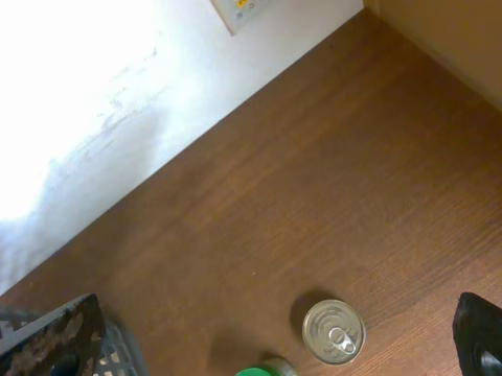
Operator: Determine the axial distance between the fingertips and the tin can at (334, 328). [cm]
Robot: That'd be 23.2 cm.
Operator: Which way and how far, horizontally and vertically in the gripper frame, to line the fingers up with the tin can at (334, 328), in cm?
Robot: It's 6.3 cm to the right and 25.7 cm down in the gripper's frame.
